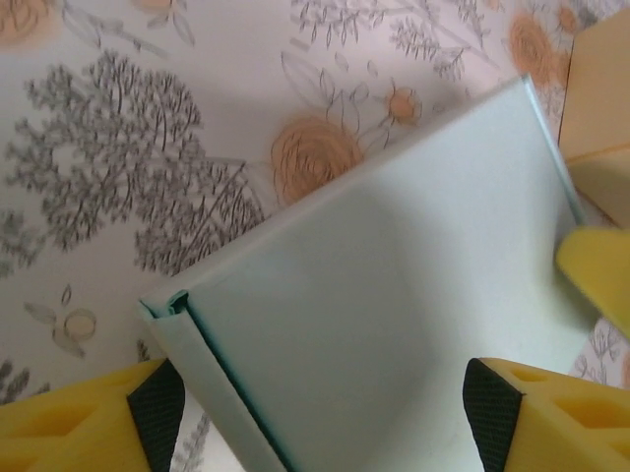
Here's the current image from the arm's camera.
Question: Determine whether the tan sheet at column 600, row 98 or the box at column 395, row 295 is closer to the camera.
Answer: The closer one is the box.

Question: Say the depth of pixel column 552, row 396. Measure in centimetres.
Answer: Somewhere near 7.0 centimeters.

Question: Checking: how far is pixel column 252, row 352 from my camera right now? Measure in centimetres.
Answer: The depth is 8.3 centimeters.

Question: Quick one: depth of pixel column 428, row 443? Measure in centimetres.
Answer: About 10.9 centimeters.

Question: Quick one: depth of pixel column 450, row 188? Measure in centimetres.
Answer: 11.6 centimeters.

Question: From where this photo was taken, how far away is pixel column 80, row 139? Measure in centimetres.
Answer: 10.6 centimeters, roughly.

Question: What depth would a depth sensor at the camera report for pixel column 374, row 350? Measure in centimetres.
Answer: Estimated at 10.0 centimeters.

